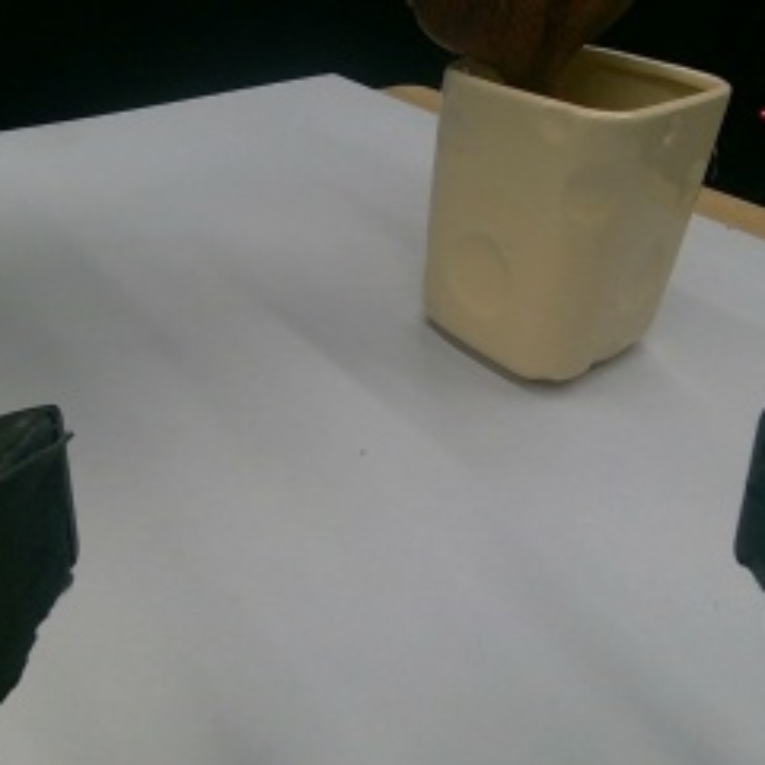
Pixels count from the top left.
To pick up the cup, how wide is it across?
10.0 centimetres.
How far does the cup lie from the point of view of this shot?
23.0 centimetres.
